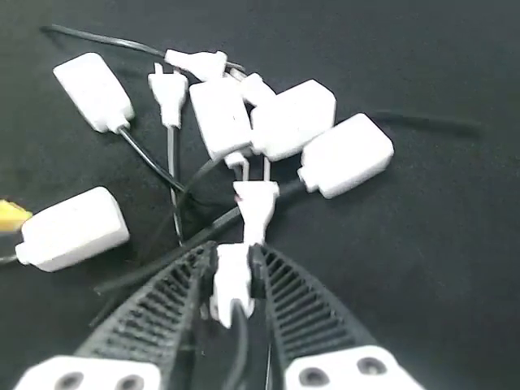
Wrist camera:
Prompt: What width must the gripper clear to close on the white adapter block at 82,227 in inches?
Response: Roughly 1.3 in

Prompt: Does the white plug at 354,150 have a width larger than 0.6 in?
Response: Yes

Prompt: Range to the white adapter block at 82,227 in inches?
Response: Roughly 7.7 in

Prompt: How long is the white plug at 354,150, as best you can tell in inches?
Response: Roughly 2.2 in

